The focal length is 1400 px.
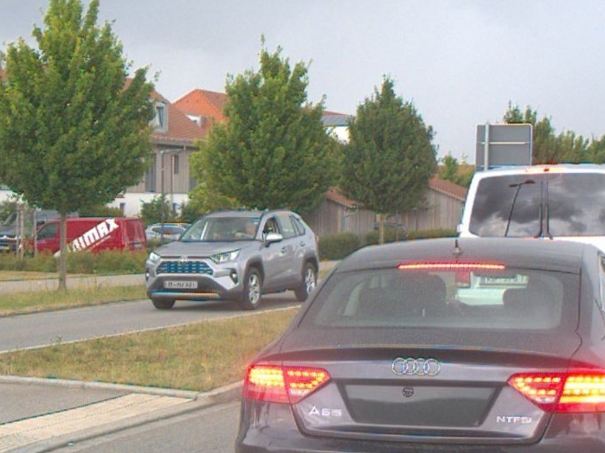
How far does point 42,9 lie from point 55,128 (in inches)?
131

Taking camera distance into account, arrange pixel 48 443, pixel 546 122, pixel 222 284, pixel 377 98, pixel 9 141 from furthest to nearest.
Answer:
pixel 546 122 > pixel 377 98 > pixel 9 141 > pixel 222 284 > pixel 48 443

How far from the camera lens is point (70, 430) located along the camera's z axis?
10200 mm

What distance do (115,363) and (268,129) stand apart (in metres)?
29.2

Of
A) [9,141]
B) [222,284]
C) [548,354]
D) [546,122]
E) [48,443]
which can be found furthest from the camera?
[546,122]

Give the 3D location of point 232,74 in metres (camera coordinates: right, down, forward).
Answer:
(-2.24, -4.61, 44.53)

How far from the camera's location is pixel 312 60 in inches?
1757

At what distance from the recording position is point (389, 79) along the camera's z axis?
183 ft

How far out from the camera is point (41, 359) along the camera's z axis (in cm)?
1463

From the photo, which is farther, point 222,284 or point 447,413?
point 222,284

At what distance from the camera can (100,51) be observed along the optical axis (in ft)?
110

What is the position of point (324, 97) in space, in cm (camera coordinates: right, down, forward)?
(66, -392, 4474)

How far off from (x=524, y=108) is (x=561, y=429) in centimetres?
7312

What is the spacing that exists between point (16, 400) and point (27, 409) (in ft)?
1.72

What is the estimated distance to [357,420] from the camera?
5682 millimetres

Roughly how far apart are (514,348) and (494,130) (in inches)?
2379

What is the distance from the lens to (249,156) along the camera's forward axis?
1697 inches

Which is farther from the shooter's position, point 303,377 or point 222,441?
point 222,441

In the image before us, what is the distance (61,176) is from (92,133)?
1.24 metres

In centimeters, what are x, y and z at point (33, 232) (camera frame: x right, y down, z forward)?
(-961, 23, 4927)

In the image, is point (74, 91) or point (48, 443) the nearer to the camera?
point (48, 443)

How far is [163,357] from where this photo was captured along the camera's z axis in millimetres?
14818

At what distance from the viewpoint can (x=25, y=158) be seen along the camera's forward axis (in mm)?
31972
